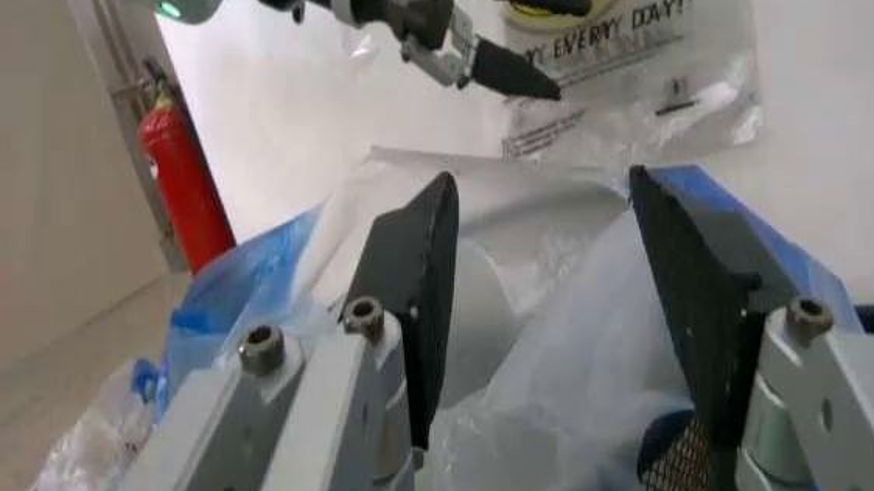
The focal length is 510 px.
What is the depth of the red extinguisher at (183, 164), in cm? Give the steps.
Real size ≈ 10.3 cm
Edge pixels: (154, 176), (202, 158)
Apparent size = √((202 − 154)² + (176 − 158)²) = 51 px
Depth = focal length × real size ÷ apparent size = 510 × 10.3 ÷ 51 = 103.0 cm
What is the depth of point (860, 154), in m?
0.460
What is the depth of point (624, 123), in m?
0.533
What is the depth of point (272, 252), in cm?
30.6
